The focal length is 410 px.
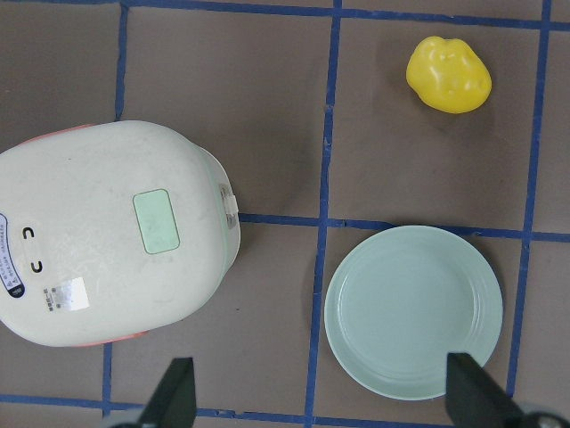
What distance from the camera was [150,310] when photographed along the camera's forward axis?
0.32 m

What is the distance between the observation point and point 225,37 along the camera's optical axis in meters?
0.48

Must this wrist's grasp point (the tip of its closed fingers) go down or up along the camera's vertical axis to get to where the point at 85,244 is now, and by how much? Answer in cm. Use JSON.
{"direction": "up", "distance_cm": 3.5}

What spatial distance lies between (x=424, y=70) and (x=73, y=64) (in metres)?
0.40

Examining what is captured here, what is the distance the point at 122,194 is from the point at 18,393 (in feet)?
1.24

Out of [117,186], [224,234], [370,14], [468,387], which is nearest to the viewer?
[468,387]

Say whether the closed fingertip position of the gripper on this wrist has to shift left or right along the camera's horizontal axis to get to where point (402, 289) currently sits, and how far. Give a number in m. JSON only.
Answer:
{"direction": "right", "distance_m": 0.123}

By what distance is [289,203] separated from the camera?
48.9 centimetres

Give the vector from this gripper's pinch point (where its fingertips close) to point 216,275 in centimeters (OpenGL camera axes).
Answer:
(-6.8, 0.9, -17.1)

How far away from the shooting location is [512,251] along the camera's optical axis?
1.598 feet

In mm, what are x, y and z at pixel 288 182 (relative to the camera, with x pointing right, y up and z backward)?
(1, 37, -487)

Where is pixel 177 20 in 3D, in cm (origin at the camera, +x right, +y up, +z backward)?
(-12.7, 22.4, -48.0)

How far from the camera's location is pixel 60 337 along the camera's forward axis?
1.045 feet

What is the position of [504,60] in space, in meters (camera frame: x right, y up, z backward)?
(0.250, 0.177, -0.475)

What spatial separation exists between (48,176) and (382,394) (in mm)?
413

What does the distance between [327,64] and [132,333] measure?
35.0 centimetres

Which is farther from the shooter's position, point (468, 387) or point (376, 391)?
point (376, 391)

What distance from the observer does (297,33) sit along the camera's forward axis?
47.8 cm

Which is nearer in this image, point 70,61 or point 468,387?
point 468,387

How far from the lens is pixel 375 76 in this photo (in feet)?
1.57

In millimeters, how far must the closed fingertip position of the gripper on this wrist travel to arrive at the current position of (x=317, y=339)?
351

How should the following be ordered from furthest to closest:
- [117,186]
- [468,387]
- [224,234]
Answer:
[224,234]
[117,186]
[468,387]

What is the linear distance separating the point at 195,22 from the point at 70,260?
1.031 feet

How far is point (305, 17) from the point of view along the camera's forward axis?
1.563 feet

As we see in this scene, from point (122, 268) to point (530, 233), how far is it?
0.45 metres

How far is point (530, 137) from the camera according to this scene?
1.572 ft
